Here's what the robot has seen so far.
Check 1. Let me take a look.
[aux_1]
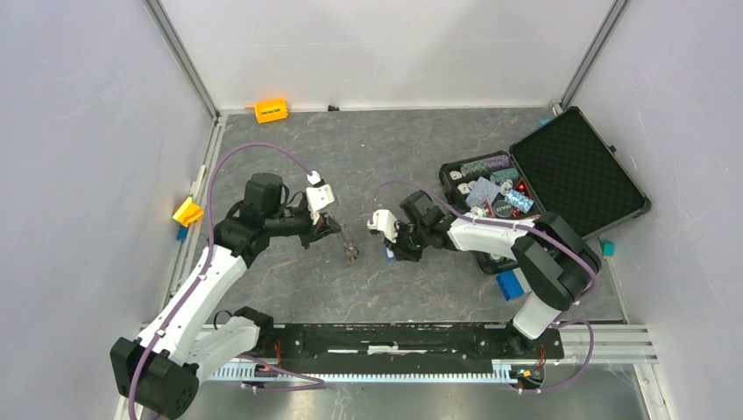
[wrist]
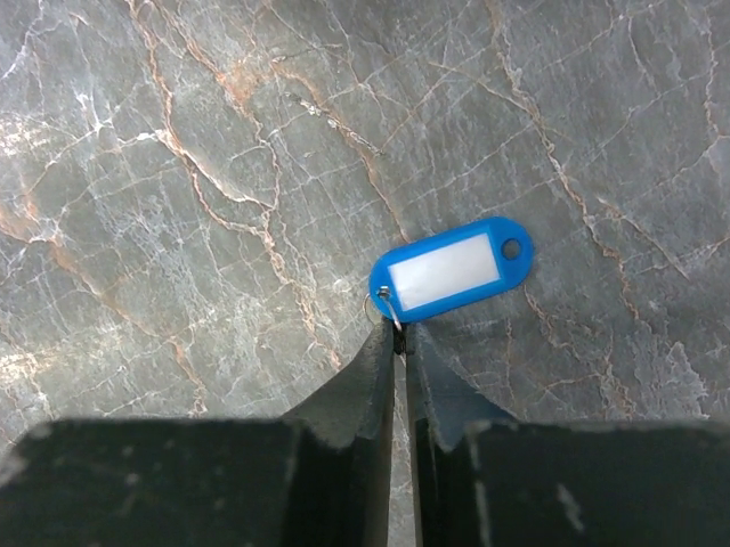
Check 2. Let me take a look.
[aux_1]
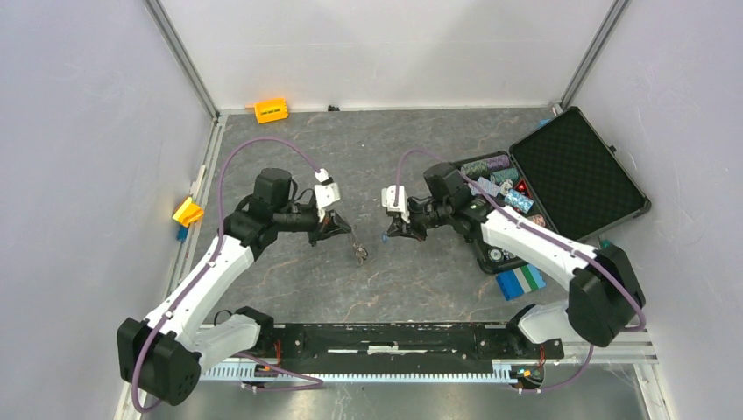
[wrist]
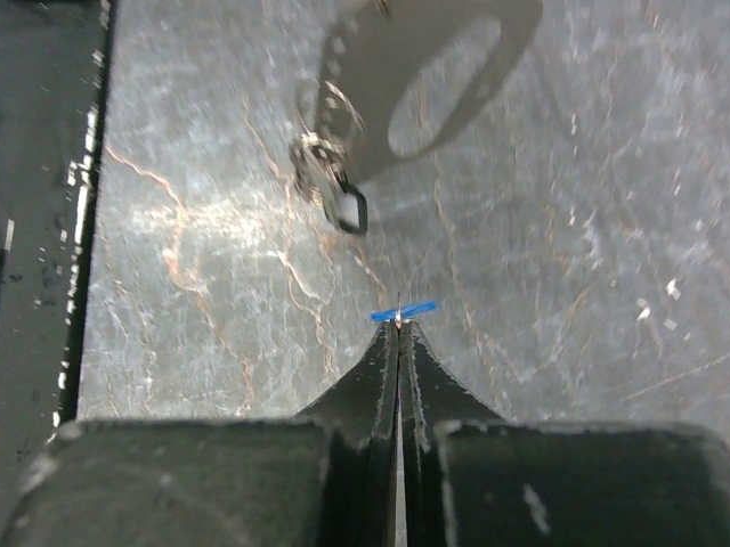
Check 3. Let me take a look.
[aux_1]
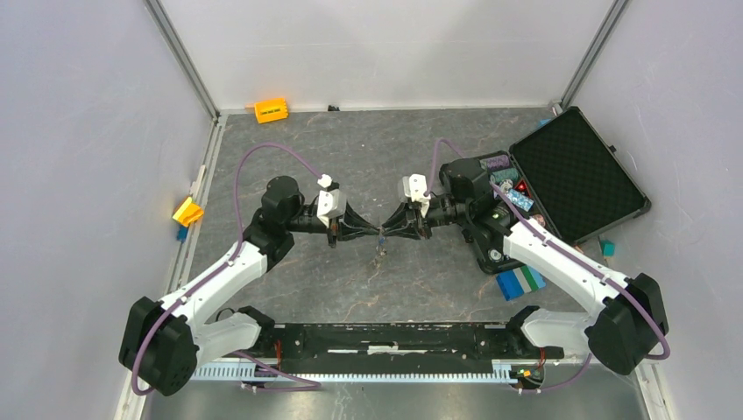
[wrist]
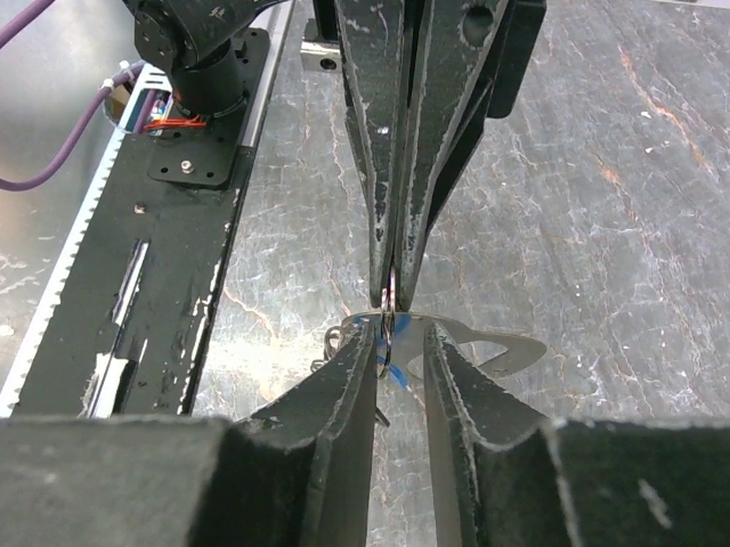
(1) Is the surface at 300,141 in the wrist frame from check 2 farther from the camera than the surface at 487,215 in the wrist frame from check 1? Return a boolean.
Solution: True
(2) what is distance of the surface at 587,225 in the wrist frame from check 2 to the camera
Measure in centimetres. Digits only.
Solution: 29.8
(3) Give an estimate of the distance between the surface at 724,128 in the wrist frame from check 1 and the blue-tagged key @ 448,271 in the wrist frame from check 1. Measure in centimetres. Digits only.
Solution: 8.6
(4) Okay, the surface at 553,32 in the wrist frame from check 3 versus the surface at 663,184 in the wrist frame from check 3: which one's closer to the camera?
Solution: surface at 663,184 in the wrist frame from check 3
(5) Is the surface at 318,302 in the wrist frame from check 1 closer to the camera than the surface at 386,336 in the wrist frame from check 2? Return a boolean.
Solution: False
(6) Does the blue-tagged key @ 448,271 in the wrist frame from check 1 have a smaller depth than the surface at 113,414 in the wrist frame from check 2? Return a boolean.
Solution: True
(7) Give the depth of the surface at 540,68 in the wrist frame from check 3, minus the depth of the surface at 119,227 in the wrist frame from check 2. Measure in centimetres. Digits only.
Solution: 21.0
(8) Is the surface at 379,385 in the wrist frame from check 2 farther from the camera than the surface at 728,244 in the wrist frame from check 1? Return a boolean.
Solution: False
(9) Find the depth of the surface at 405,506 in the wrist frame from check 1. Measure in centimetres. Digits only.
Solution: 16.7
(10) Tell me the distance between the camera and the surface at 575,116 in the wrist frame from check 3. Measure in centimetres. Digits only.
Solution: 48.3
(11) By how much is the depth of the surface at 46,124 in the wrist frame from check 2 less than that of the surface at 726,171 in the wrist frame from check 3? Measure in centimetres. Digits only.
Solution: 14.4
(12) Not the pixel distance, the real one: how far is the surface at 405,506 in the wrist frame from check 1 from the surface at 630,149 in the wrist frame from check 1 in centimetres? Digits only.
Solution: 13.4
